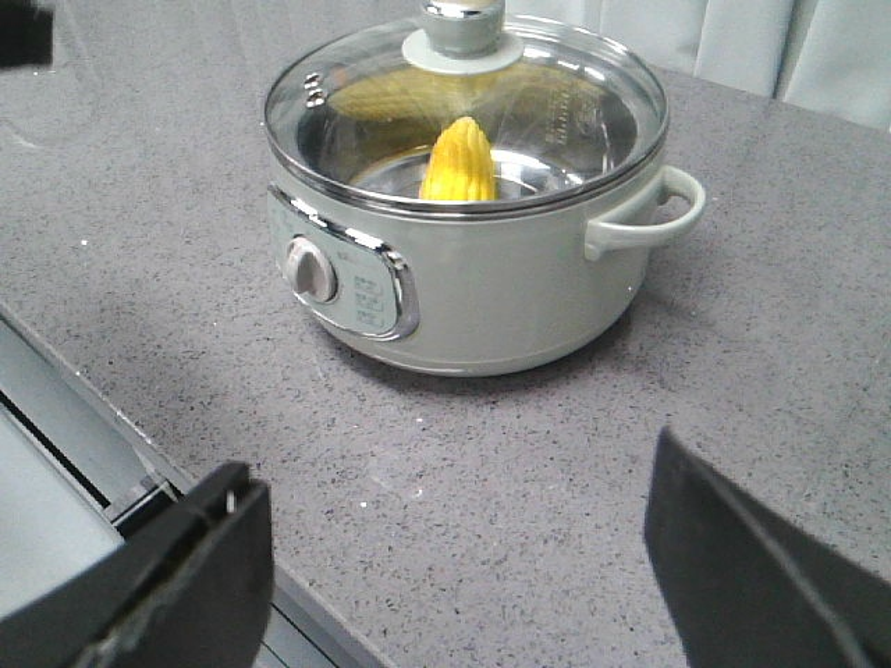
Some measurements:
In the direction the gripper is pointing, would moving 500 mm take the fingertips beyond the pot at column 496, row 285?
Yes
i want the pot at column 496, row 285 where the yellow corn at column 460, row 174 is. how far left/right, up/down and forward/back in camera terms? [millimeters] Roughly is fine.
Left 17 mm / up 73 mm / forward 73 mm
